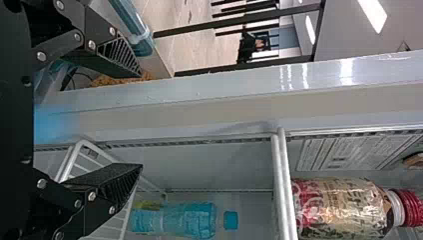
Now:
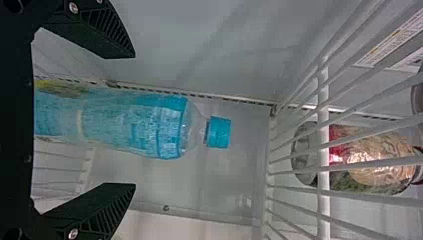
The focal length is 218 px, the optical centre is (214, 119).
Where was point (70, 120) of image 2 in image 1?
[157, 223]
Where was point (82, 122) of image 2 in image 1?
[163, 223]
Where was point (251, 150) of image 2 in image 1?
[265, 225]
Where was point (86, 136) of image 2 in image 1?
[164, 230]
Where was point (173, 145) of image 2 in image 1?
[207, 231]
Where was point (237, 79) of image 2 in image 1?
[242, 181]
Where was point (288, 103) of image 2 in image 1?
[276, 192]
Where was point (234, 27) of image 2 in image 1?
[229, 165]
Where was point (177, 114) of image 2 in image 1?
[207, 214]
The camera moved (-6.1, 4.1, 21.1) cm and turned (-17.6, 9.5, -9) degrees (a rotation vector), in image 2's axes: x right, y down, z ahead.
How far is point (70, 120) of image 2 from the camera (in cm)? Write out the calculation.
Match in image 1: (157, 223)
Lens distortion: small
With the camera's turn undone = (157, 223) rotated by (17.6, -9.5, 9) degrees = (113, 141)
Disparity in x = 113 − 70 = 43 px
Pixels from centre = 113 − 214 = -101 px
Depth = (focal length × move right − pixels from centre × move ahead) / disparity = (218 × (-6.1) − (-101) × 21.1) / 43 = (-1329.8 − (-2131.1)) / 43 = 801.3 / 43 = 18.6 cm
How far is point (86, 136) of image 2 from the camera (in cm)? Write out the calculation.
Match in image 1: (164, 230)
Lens distortion: small
With the camera's turn undone = (164, 230) rotated by (17.6, -9.5, 9) degrees = (120, 148)
Disparity in x = 120 − 86 = 34 px
Pixels from centre = 120 − 214 = -94 px
Depth = (focal length × move right − pixels from centre × move ahead) / disparity = (218 × (-6.1) − (-94) × 21.1) / 34 = (-1329.8 − (-1983.4)) / 34 = 653.6 / 34 = 19.2 cm
